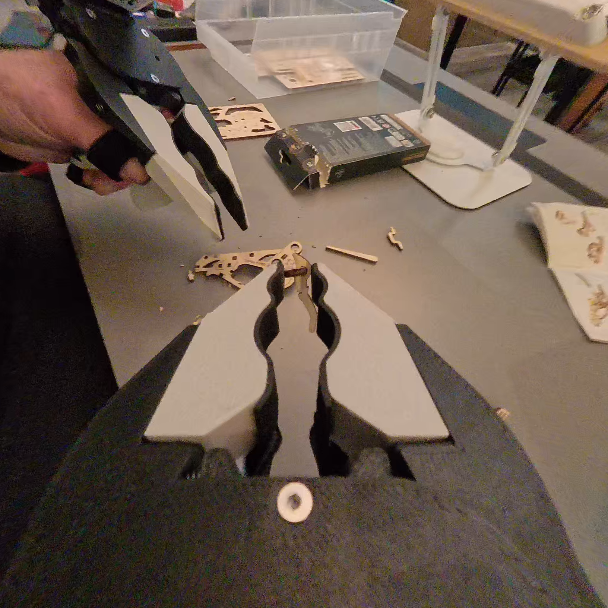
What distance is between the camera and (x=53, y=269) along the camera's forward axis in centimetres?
25.4

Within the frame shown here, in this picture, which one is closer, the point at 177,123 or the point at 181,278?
the point at 177,123

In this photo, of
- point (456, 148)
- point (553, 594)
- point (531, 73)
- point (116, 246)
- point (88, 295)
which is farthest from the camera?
point (531, 73)

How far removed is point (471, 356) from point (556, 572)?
0.760 ft

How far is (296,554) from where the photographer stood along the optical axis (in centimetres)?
4.5

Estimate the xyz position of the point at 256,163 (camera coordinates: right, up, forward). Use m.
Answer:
(-0.061, 0.178, 0.374)

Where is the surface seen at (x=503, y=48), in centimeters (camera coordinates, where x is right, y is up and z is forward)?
(206.5, 265.8, 307.3)

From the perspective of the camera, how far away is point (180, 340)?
8.7 centimetres

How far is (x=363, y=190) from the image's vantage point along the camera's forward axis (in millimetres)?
367

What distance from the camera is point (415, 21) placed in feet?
8.885

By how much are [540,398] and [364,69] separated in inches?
23.12

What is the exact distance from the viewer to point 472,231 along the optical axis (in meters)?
0.347

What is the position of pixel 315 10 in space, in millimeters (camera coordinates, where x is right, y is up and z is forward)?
(23, 596, 590)

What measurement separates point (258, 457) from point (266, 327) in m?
0.129

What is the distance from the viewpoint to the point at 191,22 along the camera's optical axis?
1.868 ft

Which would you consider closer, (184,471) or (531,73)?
(184,471)

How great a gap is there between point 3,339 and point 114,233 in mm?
123

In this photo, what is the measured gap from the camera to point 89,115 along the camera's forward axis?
0.611 feet

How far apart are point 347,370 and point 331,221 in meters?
0.273

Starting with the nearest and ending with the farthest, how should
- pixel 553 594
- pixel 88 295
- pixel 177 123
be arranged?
pixel 553 594
pixel 177 123
pixel 88 295

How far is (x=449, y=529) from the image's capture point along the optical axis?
0.158ft

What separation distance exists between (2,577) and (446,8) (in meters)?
0.602

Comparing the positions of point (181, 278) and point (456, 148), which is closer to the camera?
point (181, 278)
